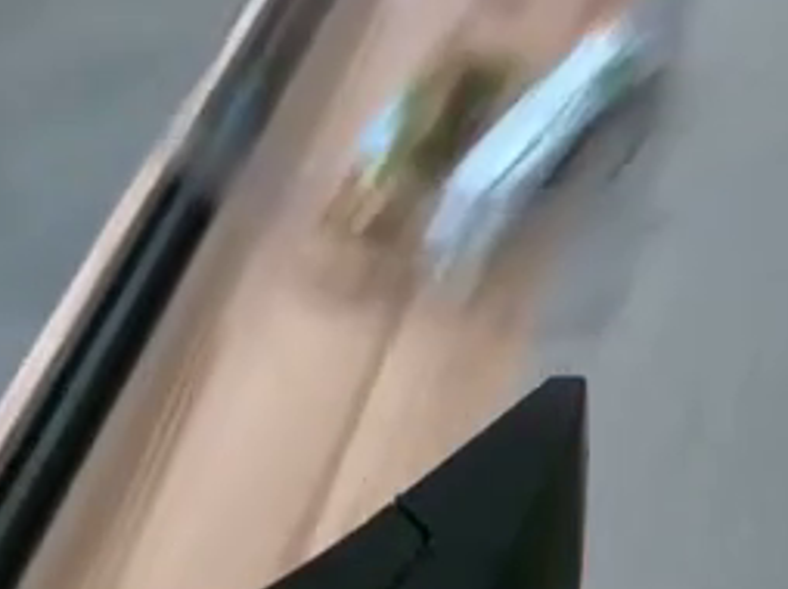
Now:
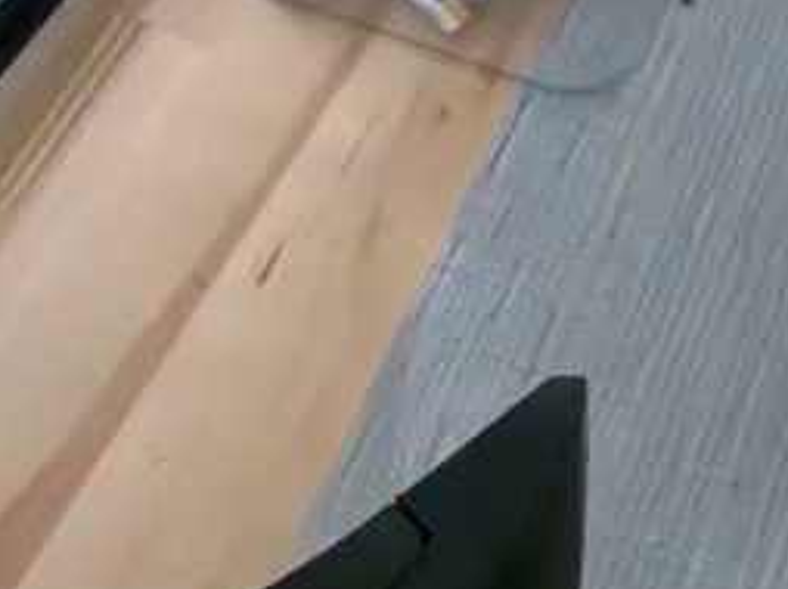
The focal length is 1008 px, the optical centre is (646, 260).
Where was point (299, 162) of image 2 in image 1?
[360, 432]
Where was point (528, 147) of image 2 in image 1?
hidden
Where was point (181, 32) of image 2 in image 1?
[248, 341]
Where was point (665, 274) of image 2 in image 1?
[679, 467]
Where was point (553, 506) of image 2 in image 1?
on the gripper
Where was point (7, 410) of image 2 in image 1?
out of view
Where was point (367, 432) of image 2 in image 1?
out of view
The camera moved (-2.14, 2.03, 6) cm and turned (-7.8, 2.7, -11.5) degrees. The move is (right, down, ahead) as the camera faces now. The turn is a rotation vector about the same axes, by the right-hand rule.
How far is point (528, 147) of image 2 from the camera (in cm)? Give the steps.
Same point in image 1: hidden, so can't triangulate
Estimated depth ≈ 32.6 cm
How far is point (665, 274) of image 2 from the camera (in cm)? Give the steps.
Same point in image 1: (679, 467)
Lens distortion: small
Without the rotation = (679, 467) rotated by (7.8, -2.7, 11.5) degrees = (604, 326)
Shift in x = 604 - 665 = -61 px
Pixels from centre = 604 - 646 = -42 px
Depth = (focal length * move right - pixels from centre * move ahead) / shift = (1008 * (-2.14) - (-42) * 6) / (-61) = (-2157.12 - (-252)) / (-61) = -1905.12 / (-61) = 31.2 cm
